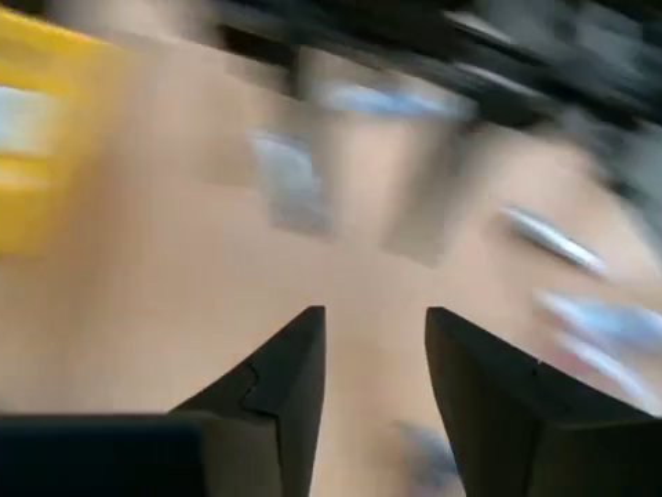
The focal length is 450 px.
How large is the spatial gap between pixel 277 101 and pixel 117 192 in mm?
154

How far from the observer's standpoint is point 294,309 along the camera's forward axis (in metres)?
0.232

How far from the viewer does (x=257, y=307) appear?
0.225m

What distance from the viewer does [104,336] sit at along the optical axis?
19.0 cm

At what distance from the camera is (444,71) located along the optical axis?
0.183 m

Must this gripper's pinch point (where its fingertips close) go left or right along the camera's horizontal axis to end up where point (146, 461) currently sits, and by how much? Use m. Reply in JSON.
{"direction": "left", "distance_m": 0.026}

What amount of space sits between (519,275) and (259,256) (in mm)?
185

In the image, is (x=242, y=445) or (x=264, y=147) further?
(x=264, y=147)

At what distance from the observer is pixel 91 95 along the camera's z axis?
0.215m

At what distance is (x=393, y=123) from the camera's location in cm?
38.7

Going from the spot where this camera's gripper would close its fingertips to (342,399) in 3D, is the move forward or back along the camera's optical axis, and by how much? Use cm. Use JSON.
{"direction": "forward", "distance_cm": 10.0}

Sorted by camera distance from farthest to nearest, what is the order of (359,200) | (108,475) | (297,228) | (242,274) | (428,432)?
(359,200), (297,228), (242,274), (428,432), (108,475)

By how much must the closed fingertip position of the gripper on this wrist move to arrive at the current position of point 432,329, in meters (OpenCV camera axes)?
(0.010, -0.002, -0.012)

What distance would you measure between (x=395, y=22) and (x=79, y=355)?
18.4 cm

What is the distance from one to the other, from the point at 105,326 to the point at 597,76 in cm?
22.8

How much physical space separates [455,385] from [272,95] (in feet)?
1.016

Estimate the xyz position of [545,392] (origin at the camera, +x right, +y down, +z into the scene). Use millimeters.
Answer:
(31, 21, 63)

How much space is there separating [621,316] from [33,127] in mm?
368

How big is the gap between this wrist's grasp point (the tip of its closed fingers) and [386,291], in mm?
153

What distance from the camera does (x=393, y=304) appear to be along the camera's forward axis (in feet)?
0.841

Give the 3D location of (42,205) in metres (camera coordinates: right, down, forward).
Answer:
(-0.128, -0.019, 0.198)

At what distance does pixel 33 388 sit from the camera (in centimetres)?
16.9

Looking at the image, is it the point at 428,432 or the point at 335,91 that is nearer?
the point at 428,432

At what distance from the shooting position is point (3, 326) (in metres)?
0.180

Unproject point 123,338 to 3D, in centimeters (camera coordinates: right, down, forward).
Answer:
(-8.9, 3.9, 19.2)

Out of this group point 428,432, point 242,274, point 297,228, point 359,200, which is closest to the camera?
point 428,432

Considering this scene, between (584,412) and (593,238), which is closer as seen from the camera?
(584,412)
